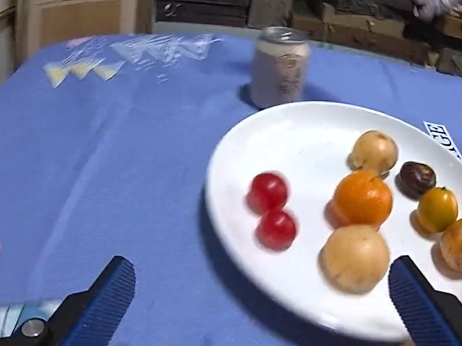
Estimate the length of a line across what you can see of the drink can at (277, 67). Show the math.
Physical size ≈ 6.2 cm
Opposite edges: (252, 63), (306, 73)
Apparent size = √((306 - 252)² + (73 - 63)²) = 55 px
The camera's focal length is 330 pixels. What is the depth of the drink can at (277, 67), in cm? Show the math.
Distance = focal length × physical size / apparent size = 330 × 6.2 / 55 = 37.2 cm
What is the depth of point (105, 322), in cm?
8.4
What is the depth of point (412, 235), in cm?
25.0
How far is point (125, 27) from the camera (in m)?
1.085
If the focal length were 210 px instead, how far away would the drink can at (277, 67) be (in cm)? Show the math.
Distance = focal length × physical size / apparent size = 210 × 6.2 / 55 = 23.7 cm
